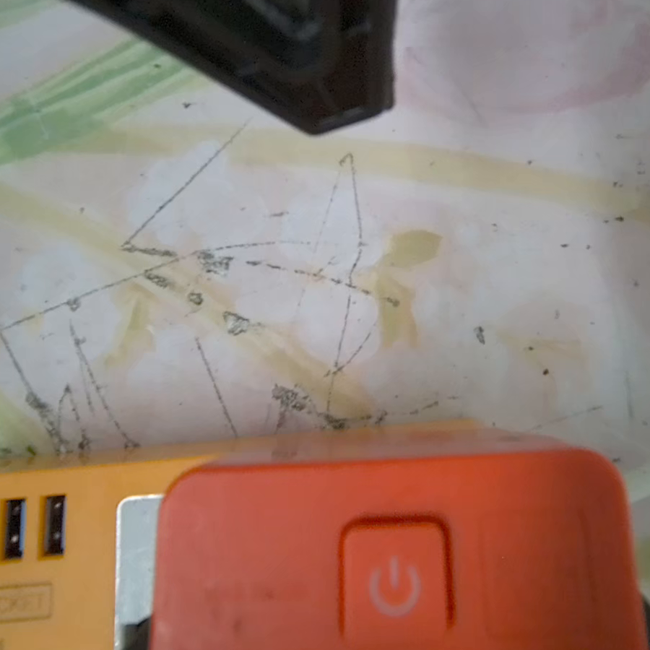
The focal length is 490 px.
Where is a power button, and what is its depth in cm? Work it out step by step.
Pixel: (396, 586)
Edges: (342, 584), (449, 582)
Span in the image = sqrt((449 - 342)**2 + (584 - 582)**2) = 107 px
Actual span ~ 1.2 cm
Depth = focal length * actual span / span in the image = 490 * 1.2 / 107 = 5.5 cm
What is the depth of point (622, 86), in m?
0.172
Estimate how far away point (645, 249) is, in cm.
16.2
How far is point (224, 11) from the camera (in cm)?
6.4
